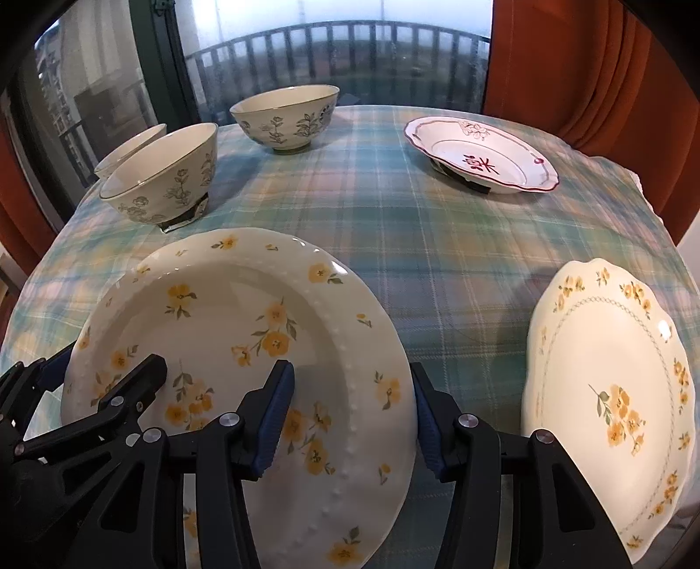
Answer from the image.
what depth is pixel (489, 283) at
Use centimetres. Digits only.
16.3
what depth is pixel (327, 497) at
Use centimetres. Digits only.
7.7
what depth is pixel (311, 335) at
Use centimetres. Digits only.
12.0
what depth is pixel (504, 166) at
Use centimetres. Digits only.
24.7
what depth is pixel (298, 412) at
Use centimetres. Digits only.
11.3
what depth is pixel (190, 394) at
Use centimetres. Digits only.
12.3
